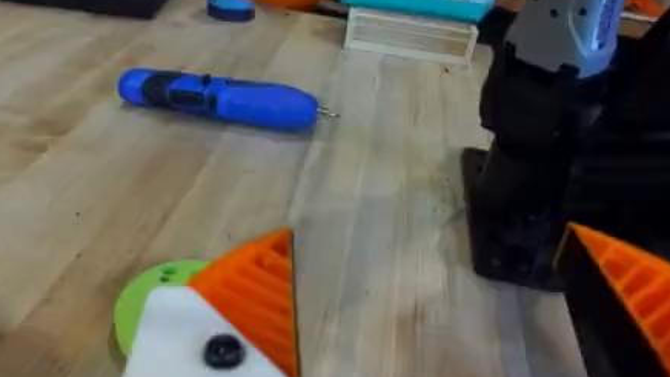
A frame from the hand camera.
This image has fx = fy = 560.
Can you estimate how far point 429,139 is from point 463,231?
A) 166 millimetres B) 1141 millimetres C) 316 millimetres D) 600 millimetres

A

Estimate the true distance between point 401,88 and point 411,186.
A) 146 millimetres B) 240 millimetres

B

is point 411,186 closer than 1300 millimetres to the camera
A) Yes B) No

A

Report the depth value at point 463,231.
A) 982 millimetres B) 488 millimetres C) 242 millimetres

B

